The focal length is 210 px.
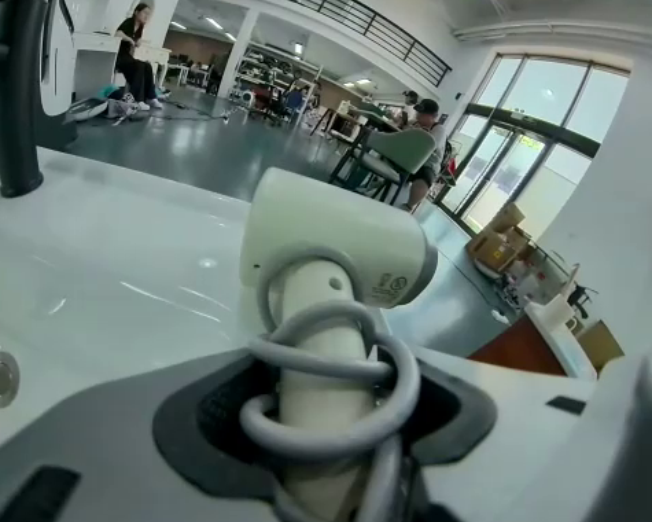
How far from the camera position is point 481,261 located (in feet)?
7.912

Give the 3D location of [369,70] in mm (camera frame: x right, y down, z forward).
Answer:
(1184, -5097, 4238)

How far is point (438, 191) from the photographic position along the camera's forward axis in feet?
14.424

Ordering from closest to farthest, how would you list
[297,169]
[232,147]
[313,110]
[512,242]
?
[232,147] → [297,169] → [512,242] → [313,110]

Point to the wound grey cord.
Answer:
[331,443]

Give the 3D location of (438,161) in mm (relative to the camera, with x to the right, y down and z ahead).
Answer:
(1170, -1019, 1848)

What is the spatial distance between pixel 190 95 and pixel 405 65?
5.077 metres

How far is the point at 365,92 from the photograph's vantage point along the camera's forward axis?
536.5 cm

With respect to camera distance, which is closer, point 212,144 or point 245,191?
point 245,191

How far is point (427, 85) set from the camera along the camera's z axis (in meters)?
4.135

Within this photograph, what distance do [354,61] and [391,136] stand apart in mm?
5289

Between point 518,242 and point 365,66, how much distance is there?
547.2cm

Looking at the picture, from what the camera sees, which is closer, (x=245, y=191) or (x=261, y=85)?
(x=245, y=191)

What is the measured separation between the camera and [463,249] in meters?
2.584

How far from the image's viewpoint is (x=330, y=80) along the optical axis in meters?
4.972

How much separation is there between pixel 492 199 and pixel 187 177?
4.614m

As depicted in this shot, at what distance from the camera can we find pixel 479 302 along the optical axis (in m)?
1.566

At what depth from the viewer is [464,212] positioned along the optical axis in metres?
3.714
